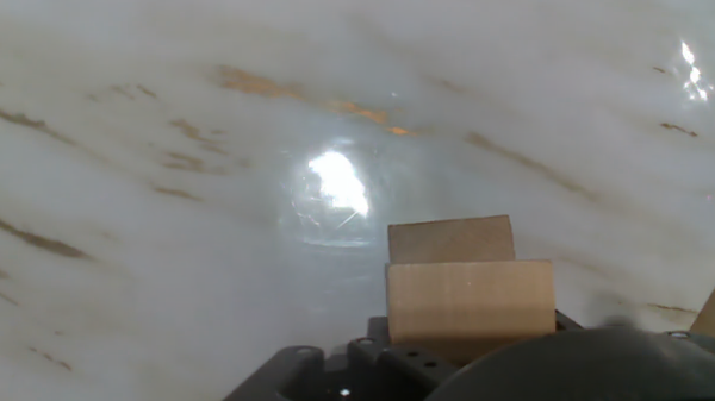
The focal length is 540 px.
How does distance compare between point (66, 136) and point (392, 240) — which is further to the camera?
point (66, 136)

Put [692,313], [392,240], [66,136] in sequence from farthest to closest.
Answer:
[66,136] → [692,313] → [392,240]

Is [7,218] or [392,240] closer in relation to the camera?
[392,240]

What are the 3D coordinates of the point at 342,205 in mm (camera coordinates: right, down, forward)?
(-9, 3, 314)

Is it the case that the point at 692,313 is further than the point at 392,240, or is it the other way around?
the point at 692,313

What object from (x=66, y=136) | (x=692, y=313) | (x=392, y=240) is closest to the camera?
(x=392, y=240)

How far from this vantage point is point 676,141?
31.2 centimetres

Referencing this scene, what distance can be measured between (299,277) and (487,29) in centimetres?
18.6

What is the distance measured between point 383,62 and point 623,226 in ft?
0.558

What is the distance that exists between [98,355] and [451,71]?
260 millimetres

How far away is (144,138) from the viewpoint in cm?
32.2

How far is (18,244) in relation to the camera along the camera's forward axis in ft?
1.042

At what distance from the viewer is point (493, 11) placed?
0.324 metres

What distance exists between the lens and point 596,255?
307 mm

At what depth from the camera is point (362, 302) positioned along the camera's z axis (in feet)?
1.010

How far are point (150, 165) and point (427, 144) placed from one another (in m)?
0.163

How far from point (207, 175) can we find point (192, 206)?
2.0cm

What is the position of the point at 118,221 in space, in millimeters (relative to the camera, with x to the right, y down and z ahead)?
(-138, 12, 317)

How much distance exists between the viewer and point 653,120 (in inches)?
12.35

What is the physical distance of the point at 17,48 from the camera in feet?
1.084

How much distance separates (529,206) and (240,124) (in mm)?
177

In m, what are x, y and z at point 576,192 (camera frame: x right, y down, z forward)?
(0.127, -0.005, 0.311)

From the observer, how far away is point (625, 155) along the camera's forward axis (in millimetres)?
312
